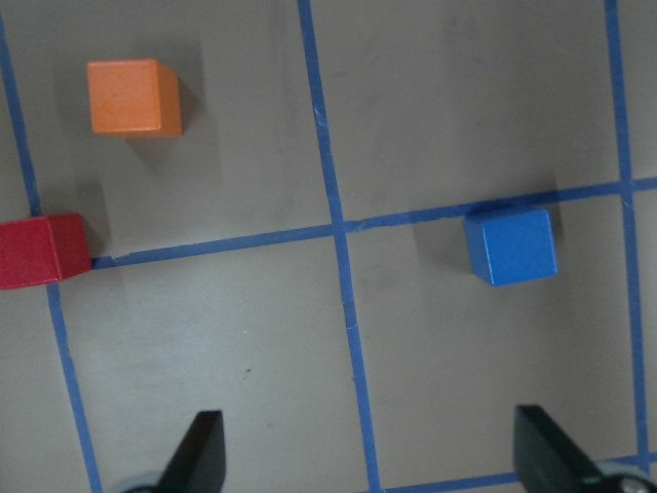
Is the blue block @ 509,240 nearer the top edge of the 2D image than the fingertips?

Yes.

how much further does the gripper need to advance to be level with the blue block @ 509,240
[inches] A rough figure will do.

8 in.

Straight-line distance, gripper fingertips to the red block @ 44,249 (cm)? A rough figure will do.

30 cm.

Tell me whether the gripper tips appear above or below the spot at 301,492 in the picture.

Above.

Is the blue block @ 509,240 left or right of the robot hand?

Right.

